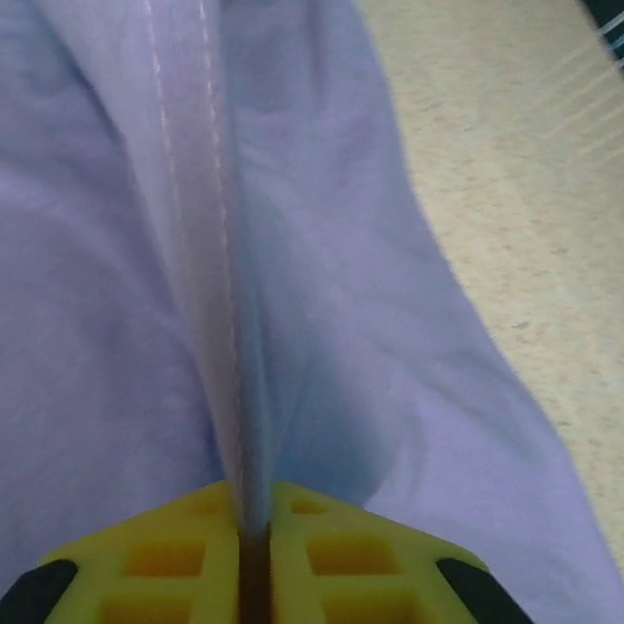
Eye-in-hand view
What's the spacing between the jaw tips and the cloth located at 20,143 (mm)?
The gap is 147 mm.
